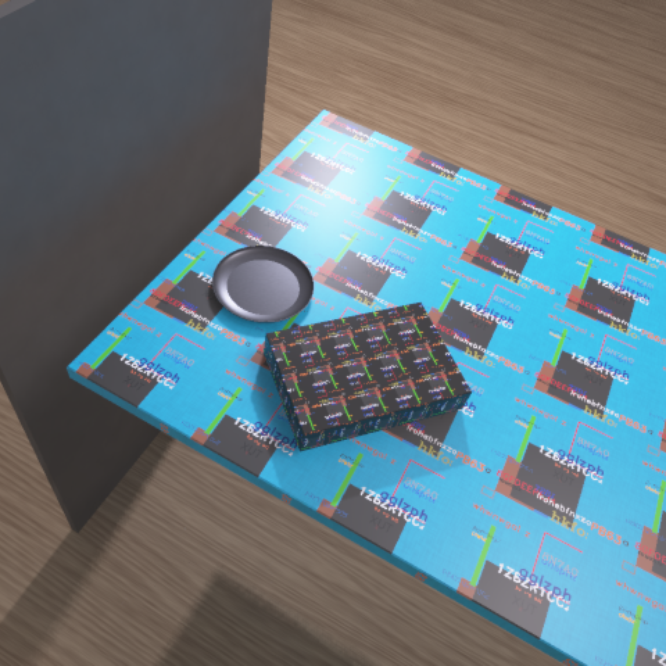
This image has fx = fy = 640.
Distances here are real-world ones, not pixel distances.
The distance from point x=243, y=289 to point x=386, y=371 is 27.2 cm.
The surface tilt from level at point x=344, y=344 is 0°.
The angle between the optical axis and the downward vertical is 38°.
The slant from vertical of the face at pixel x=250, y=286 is 90°.
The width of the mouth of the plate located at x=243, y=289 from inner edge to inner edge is 16.0 cm.
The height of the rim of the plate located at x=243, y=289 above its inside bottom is 1.1 cm.
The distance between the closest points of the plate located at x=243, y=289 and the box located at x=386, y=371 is 4.2 cm.
